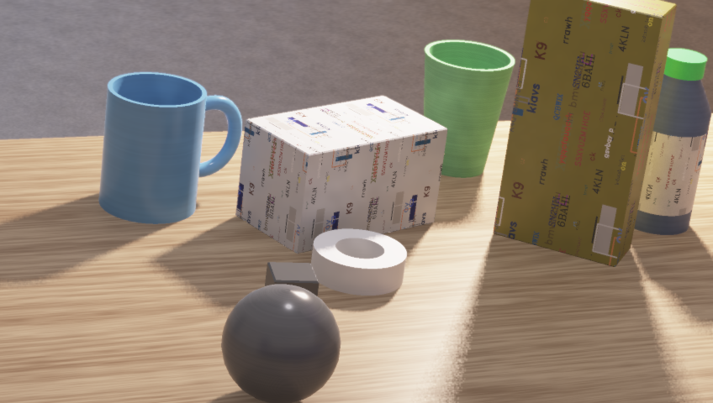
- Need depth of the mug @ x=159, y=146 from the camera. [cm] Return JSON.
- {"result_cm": 129}
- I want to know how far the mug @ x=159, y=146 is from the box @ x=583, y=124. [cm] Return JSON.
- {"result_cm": 28}
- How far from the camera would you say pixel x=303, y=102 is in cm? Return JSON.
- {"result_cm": 342}
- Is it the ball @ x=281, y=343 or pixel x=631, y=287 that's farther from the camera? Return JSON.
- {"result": "pixel x=631, y=287"}
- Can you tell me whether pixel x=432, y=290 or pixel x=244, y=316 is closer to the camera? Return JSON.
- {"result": "pixel x=244, y=316"}
